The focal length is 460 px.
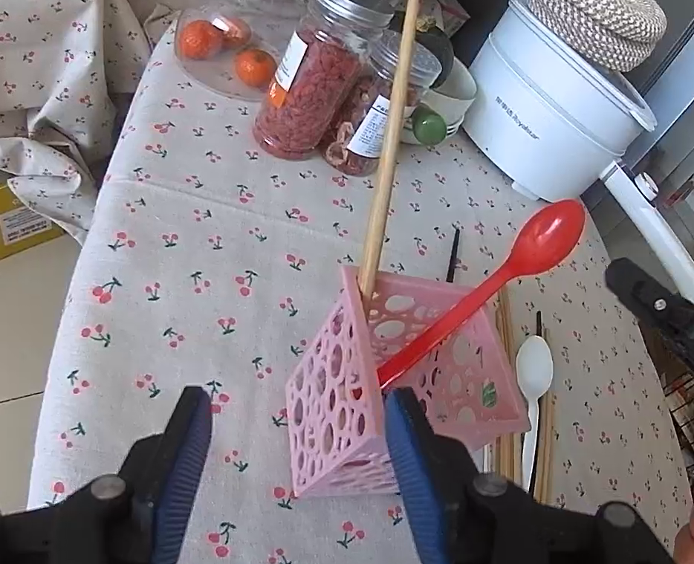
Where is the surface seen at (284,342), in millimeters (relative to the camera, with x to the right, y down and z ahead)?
(-37, 36, 272)

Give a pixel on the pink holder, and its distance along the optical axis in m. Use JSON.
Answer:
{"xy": [334, 422], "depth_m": 0.180}

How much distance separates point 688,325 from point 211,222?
11.14 inches

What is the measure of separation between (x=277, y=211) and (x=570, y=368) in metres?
0.296

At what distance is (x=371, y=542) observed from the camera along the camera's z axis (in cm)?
22.2

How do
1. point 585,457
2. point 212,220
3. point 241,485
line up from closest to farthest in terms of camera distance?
point 241,485, point 212,220, point 585,457

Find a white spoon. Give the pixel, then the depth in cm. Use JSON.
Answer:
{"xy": [534, 364], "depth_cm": 34.6}

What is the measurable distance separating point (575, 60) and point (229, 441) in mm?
452

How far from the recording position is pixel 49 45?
1.137ft

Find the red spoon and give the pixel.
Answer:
[495,286]

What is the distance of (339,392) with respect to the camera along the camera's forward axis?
0.592 feet

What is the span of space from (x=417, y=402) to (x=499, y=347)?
98 mm

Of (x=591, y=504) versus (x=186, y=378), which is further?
(x=591, y=504)

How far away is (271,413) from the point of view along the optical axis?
0.795 feet

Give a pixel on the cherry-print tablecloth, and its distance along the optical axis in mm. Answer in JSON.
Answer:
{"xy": [183, 279], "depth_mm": 260}

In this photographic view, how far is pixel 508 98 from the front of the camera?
1.493ft

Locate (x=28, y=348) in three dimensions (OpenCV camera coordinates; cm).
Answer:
(-39.1, 8.3, 46.2)

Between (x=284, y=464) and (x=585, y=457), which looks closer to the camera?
(x=284, y=464)

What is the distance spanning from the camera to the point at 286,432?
24.0 cm

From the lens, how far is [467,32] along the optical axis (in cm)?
73.9

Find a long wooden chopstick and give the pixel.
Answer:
(391, 130)

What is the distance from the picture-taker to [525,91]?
0.437 meters
